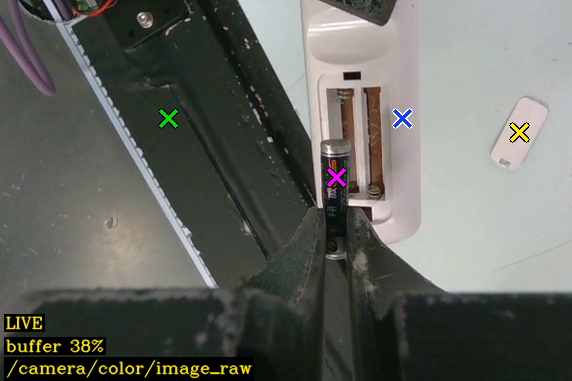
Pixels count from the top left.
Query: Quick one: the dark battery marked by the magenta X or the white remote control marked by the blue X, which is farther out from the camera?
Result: The white remote control
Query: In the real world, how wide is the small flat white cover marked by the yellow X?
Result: 2.9 cm
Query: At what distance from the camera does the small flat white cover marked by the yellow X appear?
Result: 36.0 cm
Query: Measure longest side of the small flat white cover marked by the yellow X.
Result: 6.3 cm
